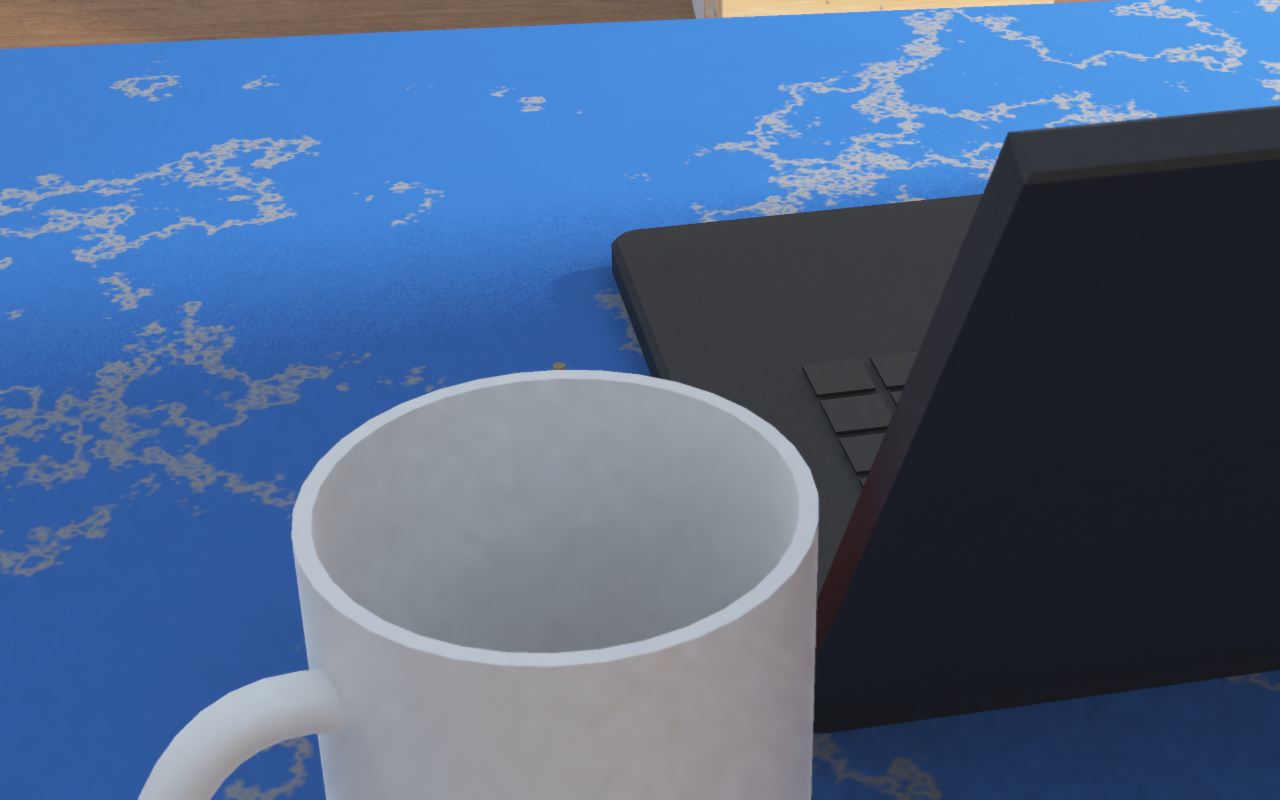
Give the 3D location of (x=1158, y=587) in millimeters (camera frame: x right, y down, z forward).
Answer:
(101, 36, 404)

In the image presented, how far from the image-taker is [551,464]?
0.368 m

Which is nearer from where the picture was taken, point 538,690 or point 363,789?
point 538,690

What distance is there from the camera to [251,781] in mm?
440

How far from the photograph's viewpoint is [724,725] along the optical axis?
0.308 m

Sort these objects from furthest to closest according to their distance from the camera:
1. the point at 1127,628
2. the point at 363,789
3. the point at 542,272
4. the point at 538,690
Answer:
the point at 542,272, the point at 1127,628, the point at 363,789, the point at 538,690

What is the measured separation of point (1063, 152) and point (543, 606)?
15.8 centimetres

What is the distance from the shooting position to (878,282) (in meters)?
0.600

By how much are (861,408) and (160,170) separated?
0.289 meters

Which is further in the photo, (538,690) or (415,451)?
(415,451)

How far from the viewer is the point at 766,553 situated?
1.154 ft

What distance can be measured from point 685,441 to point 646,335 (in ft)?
0.733

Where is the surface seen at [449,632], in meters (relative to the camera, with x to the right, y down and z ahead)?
(-0.035, 0.042, 0.378)

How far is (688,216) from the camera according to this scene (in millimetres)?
667

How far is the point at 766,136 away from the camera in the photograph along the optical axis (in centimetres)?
72.0

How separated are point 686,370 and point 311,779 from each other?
0.558 feet

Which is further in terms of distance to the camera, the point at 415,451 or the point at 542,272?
the point at 542,272

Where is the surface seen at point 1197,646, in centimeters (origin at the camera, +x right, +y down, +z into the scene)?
(11.9, 5.3, 44.2)

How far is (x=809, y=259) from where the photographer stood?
614mm

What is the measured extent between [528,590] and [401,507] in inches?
1.39

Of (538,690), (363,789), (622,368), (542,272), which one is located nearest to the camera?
(538,690)

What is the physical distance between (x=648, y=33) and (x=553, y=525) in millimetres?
462

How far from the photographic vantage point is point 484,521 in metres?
0.370
